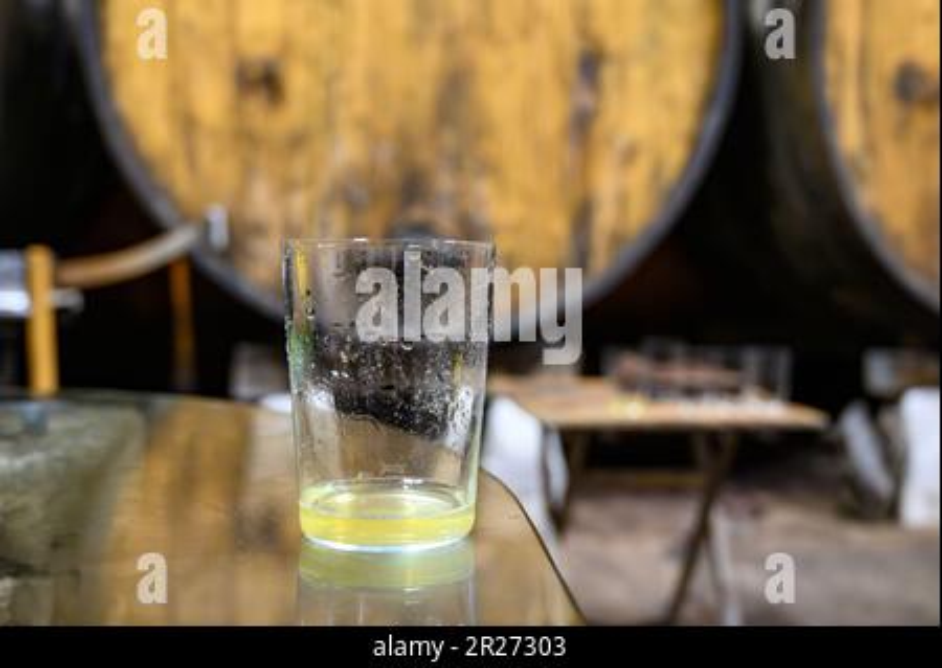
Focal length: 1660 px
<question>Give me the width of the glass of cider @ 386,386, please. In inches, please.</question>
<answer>3.2 in</answer>
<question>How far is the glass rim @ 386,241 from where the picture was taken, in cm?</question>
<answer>69.0 cm</answer>
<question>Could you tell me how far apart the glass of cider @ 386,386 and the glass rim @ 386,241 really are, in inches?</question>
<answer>2.5 in</answer>
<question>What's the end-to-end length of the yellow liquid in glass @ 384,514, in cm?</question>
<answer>6.9 cm</answer>
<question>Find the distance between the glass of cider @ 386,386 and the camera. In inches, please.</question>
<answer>27.8 in</answer>
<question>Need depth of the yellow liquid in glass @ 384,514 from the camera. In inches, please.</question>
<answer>26.4 in</answer>
